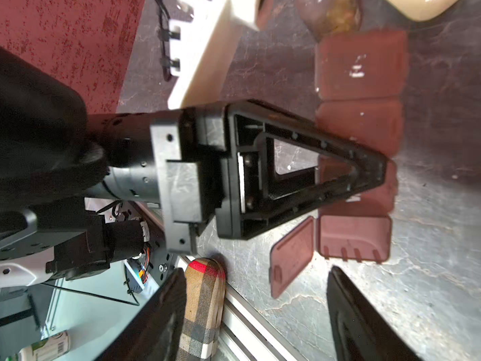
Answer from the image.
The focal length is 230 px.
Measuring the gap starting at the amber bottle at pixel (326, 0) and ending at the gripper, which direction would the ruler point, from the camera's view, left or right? left
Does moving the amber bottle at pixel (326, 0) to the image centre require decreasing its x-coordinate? yes
